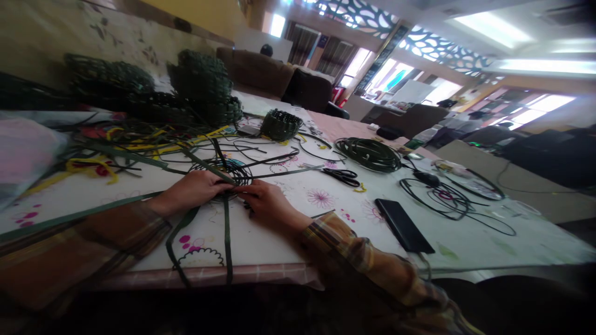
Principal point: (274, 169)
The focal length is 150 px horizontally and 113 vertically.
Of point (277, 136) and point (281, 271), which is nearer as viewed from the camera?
point (281, 271)

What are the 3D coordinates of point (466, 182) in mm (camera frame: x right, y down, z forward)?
(972, 84, 734)

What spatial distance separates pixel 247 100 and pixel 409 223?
3.236 ft

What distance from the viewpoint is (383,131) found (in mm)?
1025

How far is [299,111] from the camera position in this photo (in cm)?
101.4

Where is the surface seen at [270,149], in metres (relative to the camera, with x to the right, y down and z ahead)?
(-0.016, -0.096, 0.512)

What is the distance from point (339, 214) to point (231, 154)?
36.2 cm

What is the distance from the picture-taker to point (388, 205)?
16.50 inches

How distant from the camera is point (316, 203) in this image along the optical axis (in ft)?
1.177

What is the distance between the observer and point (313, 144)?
2.072 ft

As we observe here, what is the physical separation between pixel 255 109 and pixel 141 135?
20.31 inches

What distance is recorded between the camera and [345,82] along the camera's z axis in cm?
486.7

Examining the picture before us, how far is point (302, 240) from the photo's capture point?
0.772 feet

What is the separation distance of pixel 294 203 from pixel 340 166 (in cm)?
30.1

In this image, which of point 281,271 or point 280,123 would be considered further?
point 280,123

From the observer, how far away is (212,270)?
21.1 cm

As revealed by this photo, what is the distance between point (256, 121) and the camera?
68.3 centimetres

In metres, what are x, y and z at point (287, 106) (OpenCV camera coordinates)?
(0.086, -0.600, 1.029)

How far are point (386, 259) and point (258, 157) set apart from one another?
40.5cm

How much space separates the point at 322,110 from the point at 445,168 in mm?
1275
